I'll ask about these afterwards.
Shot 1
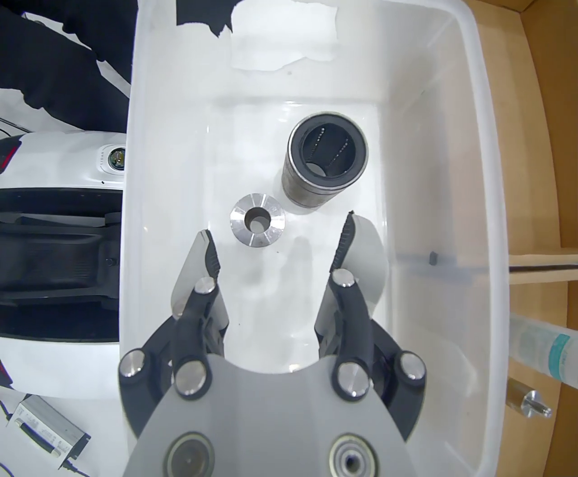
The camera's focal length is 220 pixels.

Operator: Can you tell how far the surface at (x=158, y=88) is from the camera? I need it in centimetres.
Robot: 13.3 centimetres
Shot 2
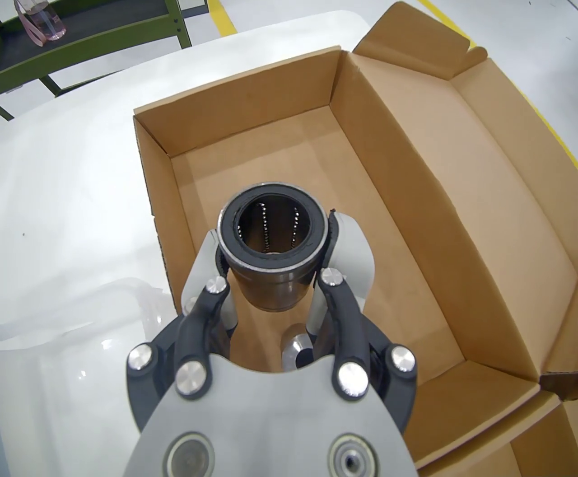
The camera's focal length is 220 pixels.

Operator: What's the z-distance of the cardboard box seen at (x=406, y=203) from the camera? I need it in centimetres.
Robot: 19.6 centimetres
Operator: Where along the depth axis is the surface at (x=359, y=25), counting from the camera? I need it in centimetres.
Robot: 30.1 centimetres
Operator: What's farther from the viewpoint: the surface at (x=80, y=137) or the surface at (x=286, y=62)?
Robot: the surface at (x=80, y=137)
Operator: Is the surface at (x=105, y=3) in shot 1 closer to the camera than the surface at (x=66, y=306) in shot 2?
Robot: no
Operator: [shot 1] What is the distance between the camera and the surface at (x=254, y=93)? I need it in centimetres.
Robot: 19.7 centimetres
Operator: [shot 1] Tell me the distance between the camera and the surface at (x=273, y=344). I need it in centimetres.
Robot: 19.2 centimetres
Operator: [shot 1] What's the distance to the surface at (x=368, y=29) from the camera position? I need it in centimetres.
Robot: 13.5 centimetres
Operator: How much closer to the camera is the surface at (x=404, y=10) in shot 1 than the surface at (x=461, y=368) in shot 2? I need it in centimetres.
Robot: 5.3 centimetres
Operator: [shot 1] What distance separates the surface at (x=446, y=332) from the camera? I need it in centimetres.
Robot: 13.6 centimetres
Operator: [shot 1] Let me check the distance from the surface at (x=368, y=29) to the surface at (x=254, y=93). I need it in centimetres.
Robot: 10.4 centimetres
